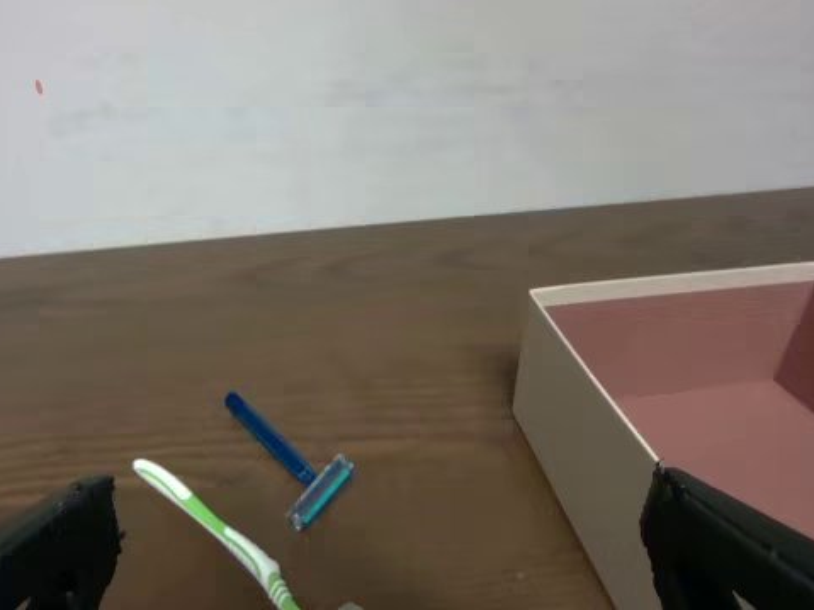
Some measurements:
1. What distance lies between the blue razor and the tips of the gripper (inches)? Digits only.
8.6
2. In the wrist cam, what up/down offset separates the end effector's pointing axis from the toothbrush (inches)?
6.0 down
3. how far is the toothbrush in front of gripper along the direction its pointing
[inches] Digits only.
4.2
4. Is the toothbrush positioned to the left or right of the gripper in this frame?
left
